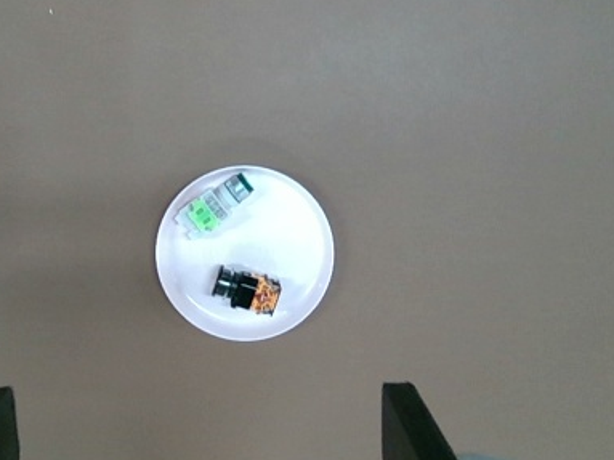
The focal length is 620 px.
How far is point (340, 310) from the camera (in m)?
0.664
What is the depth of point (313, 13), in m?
0.636
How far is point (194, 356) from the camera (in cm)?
67.3
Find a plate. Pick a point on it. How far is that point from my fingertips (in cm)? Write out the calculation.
Where the fingertips would meet: at (198, 396), depth ≈ 16.4 cm
Plate: at (276, 236), depth ≈ 65.5 cm
Forward = object depth - fingertip depth = 65.5 - 16.4 = 49.1 cm
Right of the fingertips ≈ 5.0 cm
Down from the fingertips ≈ 0.9 cm
Straight-line distance = √(forward² + right² + down²) = √(49.1² + 5.0² + 0.9²) = 49.4 cm
